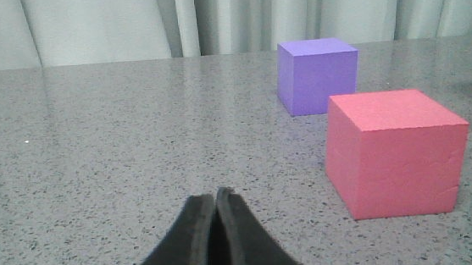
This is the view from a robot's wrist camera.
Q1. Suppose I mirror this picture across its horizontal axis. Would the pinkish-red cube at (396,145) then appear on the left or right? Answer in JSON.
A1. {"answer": "right"}

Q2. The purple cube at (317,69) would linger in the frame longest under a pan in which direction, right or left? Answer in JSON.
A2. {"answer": "right"}

